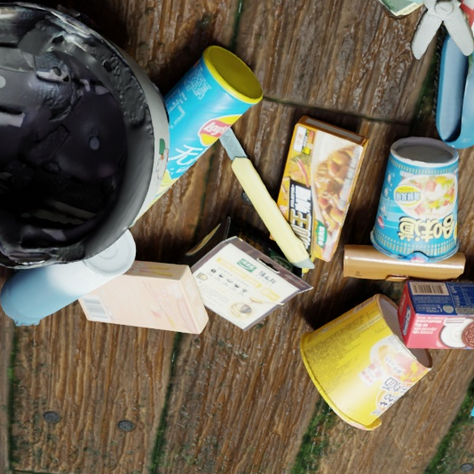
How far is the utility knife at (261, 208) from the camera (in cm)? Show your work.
Opposite edges: (221, 135), (306, 271)
Real size across the view ~ 17.2 cm
Size in pixels = sqrt((306 - 221)**2 + (271 - 135)**2) = 160 px
Focal length ~ 810 px
Distance = focal length * real size / size in pixels = 810 * 17.2 / 160 = 87.1 cm
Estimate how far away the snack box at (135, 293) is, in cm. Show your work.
Opposite edges: (77, 300), (208, 317)
Real size across the view ~ 15.1 cm
Size in pixels = sqrt((208 - 77)**2 + (317 - 300)**2) = 132 px
Distance = focal length * real size / size in pixels = 810 * 15.1 / 132 = 92.7 cm
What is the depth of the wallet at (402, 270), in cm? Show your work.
Opposite edges: (343, 261), (464, 268)
Real size across the view ~ 13.8 cm
Size in pixels = sqrt((464 - 343)**2 + (268 - 261)**2) = 121 px
Distance = focal length * real size / size in pixels = 810 * 13.8 / 121 = 92.4 cm
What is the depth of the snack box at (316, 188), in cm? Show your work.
Opposite edges: (345, 129), (311, 257)
Real size across the view ~ 14.2 cm
Size in pixels = sqrt((345 - 311)**2 + (257 - 129)**2) = 132 px
Distance = focal length * real size / size in pixels = 810 * 14.2 / 132 = 87.1 cm
